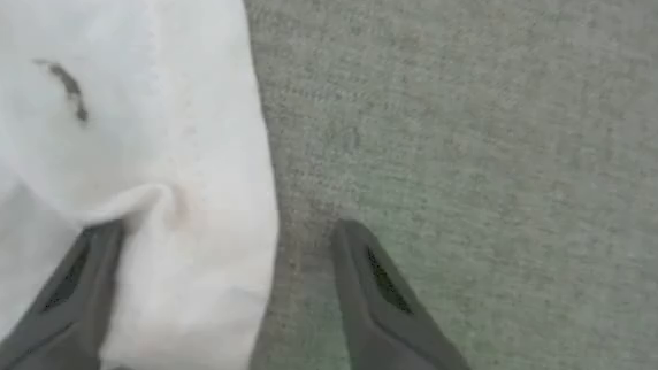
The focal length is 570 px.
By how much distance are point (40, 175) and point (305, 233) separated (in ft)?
0.157

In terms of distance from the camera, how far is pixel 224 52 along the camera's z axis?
0.339ft

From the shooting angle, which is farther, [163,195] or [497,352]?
[497,352]

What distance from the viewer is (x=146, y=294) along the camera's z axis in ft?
0.292

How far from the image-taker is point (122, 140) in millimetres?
95

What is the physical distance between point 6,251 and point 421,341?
6.8 centimetres

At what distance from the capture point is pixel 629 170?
0.131 meters

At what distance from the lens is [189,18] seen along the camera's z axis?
3.98 inches

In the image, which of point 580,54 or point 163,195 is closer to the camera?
point 163,195

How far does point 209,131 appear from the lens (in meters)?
0.100

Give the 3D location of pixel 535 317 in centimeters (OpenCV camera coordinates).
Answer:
(4.0, 2.7, 11.9)

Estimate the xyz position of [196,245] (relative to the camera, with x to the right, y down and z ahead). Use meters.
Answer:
(-0.023, 0.010, 0.095)

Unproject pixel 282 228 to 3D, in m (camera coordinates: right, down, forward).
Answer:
(-0.009, 0.008, 0.103)

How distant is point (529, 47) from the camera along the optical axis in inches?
4.96

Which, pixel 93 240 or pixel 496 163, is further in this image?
pixel 496 163

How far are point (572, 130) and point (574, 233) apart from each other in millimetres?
22

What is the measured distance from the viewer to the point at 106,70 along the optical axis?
0.096 metres

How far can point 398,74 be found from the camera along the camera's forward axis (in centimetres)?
11.5

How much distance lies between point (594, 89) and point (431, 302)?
0.059 metres

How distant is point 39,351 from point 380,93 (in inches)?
2.99

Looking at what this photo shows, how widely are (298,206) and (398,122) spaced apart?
0.026 m
